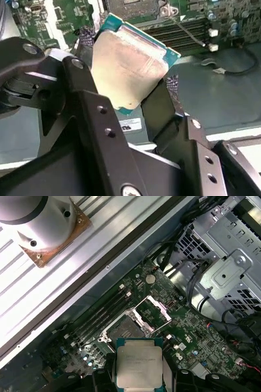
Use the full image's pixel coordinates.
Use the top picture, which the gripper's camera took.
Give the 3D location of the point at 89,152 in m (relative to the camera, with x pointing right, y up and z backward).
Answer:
(-0.011, -0.015, -0.072)

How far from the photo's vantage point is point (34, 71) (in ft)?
0.32

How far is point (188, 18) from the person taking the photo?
0.32 m

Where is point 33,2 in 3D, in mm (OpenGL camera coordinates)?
(-113, 111, -293)

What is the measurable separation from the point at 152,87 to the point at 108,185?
0.317 ft

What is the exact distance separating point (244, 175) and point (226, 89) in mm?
199

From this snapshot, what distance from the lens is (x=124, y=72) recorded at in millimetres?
146

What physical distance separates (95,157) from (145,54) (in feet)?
0.27

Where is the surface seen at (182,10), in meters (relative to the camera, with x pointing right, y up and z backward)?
(0.061, 0.102, -0.314)

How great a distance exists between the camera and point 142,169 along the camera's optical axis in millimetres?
83

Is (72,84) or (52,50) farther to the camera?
(52,50)

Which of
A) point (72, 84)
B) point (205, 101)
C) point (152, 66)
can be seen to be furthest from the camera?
point (205, 101)

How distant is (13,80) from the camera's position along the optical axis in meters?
0.09

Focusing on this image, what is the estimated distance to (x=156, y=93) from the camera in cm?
15.1

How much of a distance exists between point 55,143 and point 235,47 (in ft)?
1.02

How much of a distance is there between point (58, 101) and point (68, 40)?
0.24 m

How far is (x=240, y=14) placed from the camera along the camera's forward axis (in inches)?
12.65

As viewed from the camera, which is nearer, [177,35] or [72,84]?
[72,84]

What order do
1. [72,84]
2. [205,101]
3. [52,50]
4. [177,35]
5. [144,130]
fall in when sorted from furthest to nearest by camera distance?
[177,35], [205,101], [144,130], [52,50], [72,84]

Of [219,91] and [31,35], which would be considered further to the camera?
[31,35]

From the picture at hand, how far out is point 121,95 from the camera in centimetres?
15.6

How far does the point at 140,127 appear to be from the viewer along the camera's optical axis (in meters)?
0.27
